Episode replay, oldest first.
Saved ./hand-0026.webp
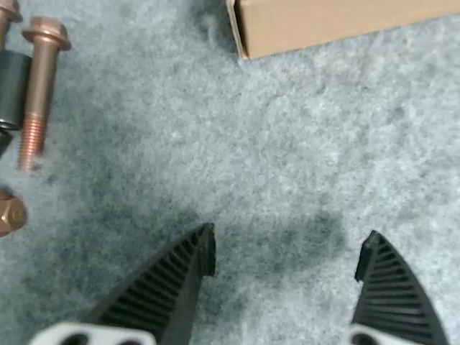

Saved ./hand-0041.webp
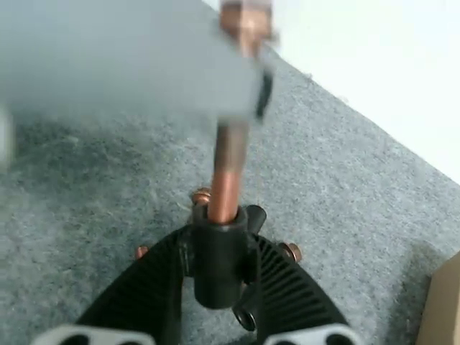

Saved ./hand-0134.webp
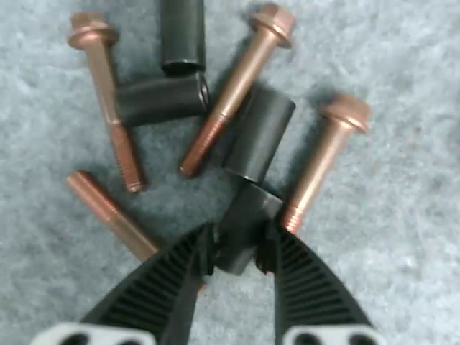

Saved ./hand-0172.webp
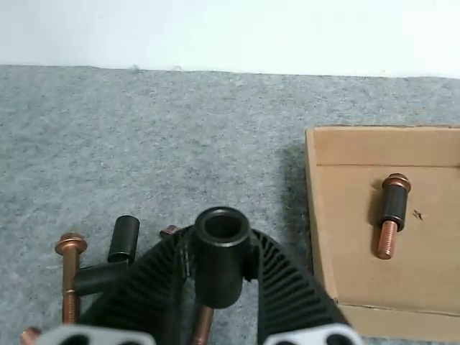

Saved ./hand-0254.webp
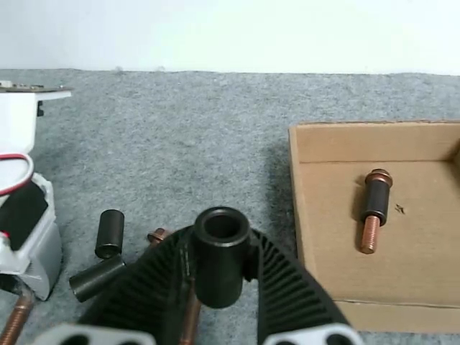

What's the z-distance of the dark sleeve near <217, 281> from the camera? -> around 116 millimeters
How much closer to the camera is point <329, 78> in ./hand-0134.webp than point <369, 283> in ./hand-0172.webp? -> 79 millimeters
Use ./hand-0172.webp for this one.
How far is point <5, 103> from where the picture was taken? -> around 418 millimeters
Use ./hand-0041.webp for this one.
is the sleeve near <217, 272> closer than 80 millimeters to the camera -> no
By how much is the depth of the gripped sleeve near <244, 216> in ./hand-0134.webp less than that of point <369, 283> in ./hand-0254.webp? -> 89 millimeters
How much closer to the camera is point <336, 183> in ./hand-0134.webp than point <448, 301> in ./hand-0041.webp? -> 88 millimeters
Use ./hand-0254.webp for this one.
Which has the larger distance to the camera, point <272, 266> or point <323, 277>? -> point <323, 277>
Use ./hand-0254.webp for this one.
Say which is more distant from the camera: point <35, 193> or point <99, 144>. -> point <99, 144>
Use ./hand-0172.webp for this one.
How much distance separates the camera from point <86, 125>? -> around 367 millimeters
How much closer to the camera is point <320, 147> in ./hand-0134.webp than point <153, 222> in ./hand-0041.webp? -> 104 millimeters
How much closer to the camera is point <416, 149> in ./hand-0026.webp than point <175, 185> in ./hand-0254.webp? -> 151 millimeters
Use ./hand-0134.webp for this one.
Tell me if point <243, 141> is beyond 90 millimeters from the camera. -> yes
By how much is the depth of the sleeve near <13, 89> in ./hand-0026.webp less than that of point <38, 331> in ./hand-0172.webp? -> 53 millimeters
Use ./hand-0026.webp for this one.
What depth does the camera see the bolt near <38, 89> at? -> around 144 millimeters
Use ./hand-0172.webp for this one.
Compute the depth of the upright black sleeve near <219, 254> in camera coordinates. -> around 108 millimeters
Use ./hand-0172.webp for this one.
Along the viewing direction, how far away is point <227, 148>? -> around 322 millimeters
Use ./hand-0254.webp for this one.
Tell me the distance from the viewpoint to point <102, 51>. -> around 454 millimeters
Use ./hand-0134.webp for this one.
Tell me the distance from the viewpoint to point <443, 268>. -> around 123 millimeters
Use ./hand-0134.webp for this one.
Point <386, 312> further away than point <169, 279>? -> yes
